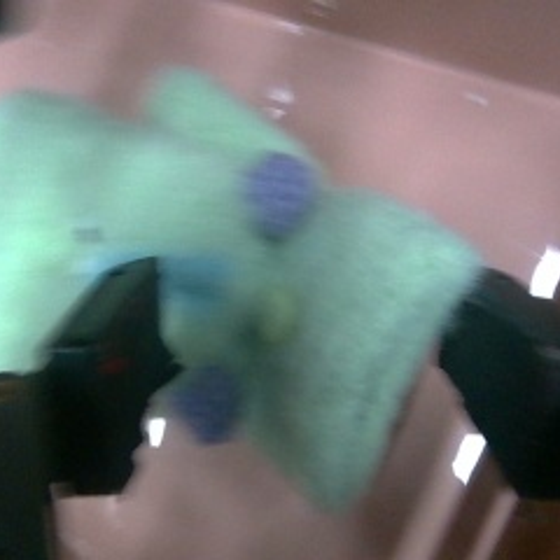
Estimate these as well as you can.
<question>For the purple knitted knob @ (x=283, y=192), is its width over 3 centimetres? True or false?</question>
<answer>False</answer>
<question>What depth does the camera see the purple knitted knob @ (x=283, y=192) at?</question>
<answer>Its depth is about 101 millimetres.</answer>
